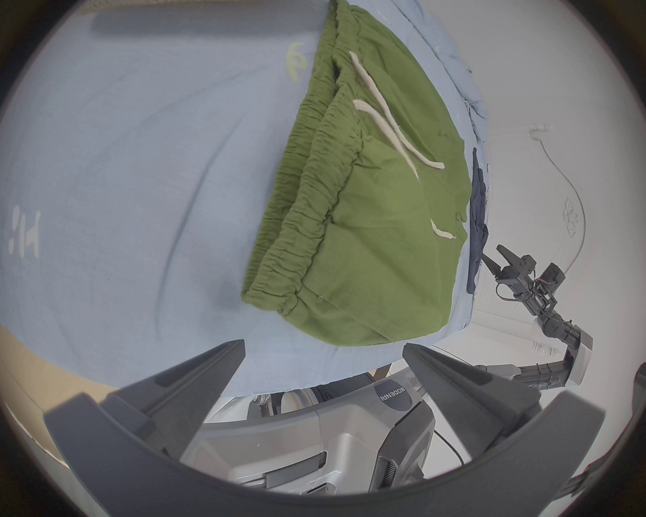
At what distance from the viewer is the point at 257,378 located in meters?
0.116

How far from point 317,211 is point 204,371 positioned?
98 mm

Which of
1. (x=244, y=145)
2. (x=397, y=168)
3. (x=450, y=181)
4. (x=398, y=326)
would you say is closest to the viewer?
(x=244, y=145)

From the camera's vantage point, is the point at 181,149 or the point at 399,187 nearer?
the point at 181,149

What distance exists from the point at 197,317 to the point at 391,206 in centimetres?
15.1

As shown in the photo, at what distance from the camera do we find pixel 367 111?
10.6 cm

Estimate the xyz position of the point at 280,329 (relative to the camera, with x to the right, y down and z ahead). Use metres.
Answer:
(-0.033, 0.054, 0.125)

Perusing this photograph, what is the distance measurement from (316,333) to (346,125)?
0.148 m

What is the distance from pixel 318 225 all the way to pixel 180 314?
0.330 feet

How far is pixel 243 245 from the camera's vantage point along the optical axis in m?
0.103

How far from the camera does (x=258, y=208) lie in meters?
0.106

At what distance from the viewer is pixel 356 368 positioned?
7.58 inches

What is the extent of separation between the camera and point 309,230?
0.102 metres

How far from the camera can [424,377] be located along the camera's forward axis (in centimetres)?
6.6

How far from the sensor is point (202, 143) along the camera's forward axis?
0.078m

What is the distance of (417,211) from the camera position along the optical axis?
0.459 feet

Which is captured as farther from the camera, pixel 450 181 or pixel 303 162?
pixel 450 181

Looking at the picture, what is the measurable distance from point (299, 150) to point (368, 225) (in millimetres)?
69

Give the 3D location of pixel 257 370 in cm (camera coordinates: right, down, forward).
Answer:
(-5.2, 8.7, 11.5)

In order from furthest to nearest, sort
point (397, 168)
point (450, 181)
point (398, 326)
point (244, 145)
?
point (450, 181)
point (398, 326)
point (397, 168)
point (244, 145)

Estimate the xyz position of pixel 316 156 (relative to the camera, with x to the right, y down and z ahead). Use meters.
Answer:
(-0.004, -0.060, 0.094)

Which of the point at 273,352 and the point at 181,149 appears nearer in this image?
the point at 181,149

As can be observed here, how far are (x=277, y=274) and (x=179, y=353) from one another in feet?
0.278
